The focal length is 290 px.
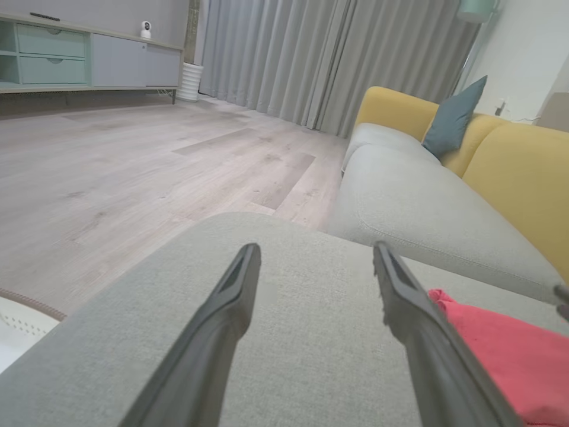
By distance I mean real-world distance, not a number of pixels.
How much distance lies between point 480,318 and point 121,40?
2.540 metres

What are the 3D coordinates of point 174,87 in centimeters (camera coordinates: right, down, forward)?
(-99.7, -115.1, 279.2)

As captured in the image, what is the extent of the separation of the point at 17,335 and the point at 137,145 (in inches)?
54.49

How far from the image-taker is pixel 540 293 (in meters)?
0.568

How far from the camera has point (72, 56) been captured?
1799 mm

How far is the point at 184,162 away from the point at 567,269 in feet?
5.420

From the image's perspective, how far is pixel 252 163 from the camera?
187.2 centimetres

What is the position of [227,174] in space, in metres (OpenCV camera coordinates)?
(-0.302, -0.213, 1.625)

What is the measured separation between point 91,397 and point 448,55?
3.951 metres

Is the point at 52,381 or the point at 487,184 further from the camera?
the point at 487,184

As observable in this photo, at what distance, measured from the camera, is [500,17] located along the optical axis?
2.475 m

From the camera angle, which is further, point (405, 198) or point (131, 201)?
point (131, 201)

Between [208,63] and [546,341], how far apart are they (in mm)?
4195

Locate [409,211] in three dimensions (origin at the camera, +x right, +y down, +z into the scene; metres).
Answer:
(0.310, -0.006, 0.695)

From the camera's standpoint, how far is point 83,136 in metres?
1.628

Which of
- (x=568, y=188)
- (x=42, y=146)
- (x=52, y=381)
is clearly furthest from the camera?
(x=42, y=146)

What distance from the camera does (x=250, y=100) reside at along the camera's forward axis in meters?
3.783

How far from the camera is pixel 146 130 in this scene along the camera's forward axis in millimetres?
2000

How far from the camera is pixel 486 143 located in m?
1.348

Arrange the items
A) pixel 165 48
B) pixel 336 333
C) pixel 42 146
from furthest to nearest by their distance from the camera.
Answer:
pixel 165 48, pixel 42 146, pixel 336 333

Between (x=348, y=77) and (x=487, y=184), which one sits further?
(x=348, y=77)

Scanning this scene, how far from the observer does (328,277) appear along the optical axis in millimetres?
359

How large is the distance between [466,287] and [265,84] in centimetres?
370.4
